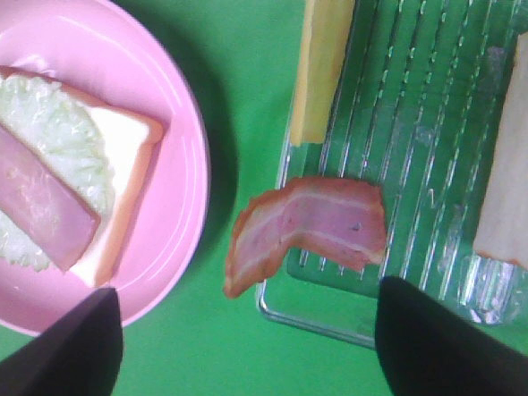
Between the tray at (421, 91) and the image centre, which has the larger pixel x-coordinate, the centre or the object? the object
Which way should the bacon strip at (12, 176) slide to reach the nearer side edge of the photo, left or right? left
